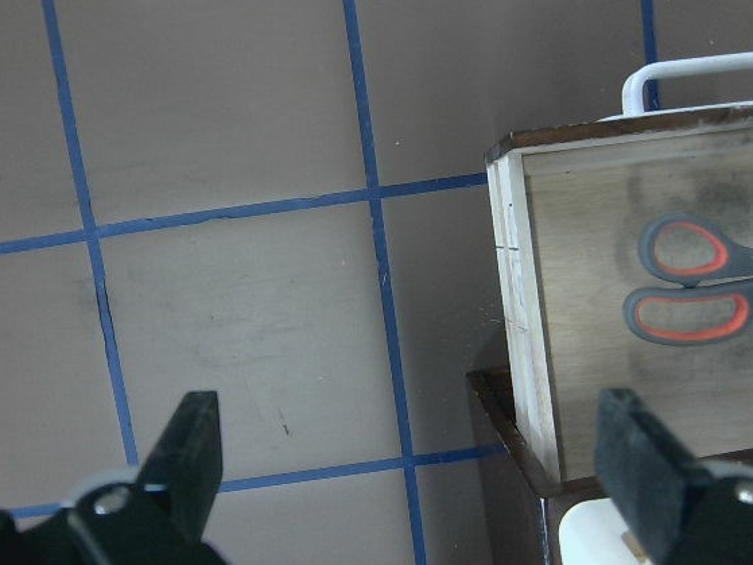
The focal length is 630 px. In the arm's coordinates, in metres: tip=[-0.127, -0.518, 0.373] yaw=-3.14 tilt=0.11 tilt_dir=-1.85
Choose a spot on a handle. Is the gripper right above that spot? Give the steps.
Handle: at (733, 259)
Going straight down, the gripper lands at: (372, 243)
Offset right in the picture: about 0.234 m
Offset up in the picture: about -0.001 m
Picture right, in the arm's axes = (cos(yaw), sin(yaw)) = (cos(-3.14), sin(-3.14)) = (-1.000, -0.002)
Picture up, in the arm's axes = (-sin(yaw), cos(yaw)) = (0.002, -1.000)
Move = offset right * picture right + offset up * picture up = 0.234 * (-1.000, -0.002) + (-0.001) * (0.002, -1.000) = (-0.234, 0.001) m
Goal = tip + move = (-0.127, -0.518) + (-0.234, 0.001) = (-0.361, -0.517) m
Length of the move = sqrt((-0.234)^2 + 0.001^2) = 0.234 m
Lined up (within 0.02 m)? 0.234 >= 0.02, so no
